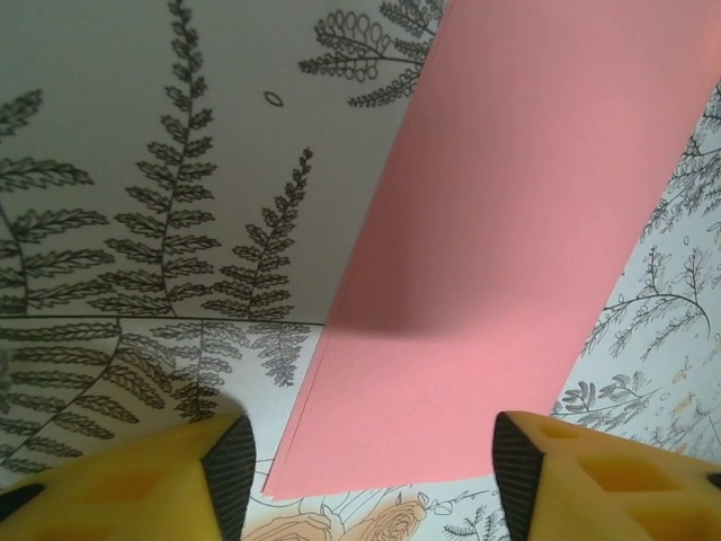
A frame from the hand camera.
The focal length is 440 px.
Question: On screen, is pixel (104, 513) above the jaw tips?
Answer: No.

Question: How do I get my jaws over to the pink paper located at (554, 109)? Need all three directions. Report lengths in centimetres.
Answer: 4.1 centimetres right, 6.2 centimetres up and 3.6 centimetres forward, relative to the hand.

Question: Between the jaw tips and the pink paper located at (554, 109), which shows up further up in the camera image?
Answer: In the camera image, the pink paper located at (554, 109) appears further up.

